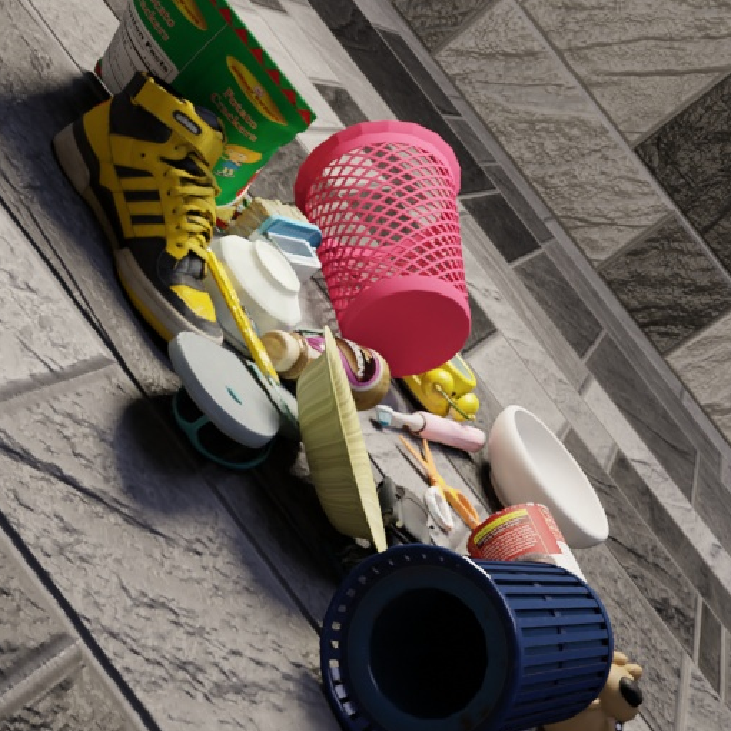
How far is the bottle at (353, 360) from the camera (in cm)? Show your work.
Edge pixels: (261, 337), (389, 388)
Physical size parallel to the image plane ≈ 12.0 cm
Size in the image = sqrt((389 - 261)^2 + (388 - 337)^2) = 138 px
Focal length ≈ 1310 px
Distance from the camera = focal length * physical size / size in the image = 1310 * 12.0 / 138 = 113.9 cm
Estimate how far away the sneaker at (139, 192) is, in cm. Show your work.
Edge pixels: (101, 102), (222, 337)
Physical size parallel to the image plane ≈ 20.7 cm
Size in the image = sqrt((222 - 101)^2 + (337 - 102)^2) = 264 px
Distance from the camera = focal length * physical size / size in the image = 1310 * 20.7 / 264 = 102.7 cm
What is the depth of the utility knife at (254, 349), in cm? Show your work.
Edge pixels: (206, 260), (296, 432)
Physical size parallel to the image plane ≈ 15.2 cm
Size in the image = sqrt((296 - 206)^2 + (432 - 260)^2) = 194 px
Distance from the camera = focal length * physical size / size in the image = 1310 * 15.2 / 194 = 102.6 cm
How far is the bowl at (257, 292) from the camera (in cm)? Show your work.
Edge pixels: (245, 237), (245, 355)
Physical size parallel to the image plane ≈ 10.2 cm
Size in the image = 355 - 237 = 118 px
Distance from the camera = focal length * physical size / size in the image = 1310 * 10.2 / 118 = 113.2 cm
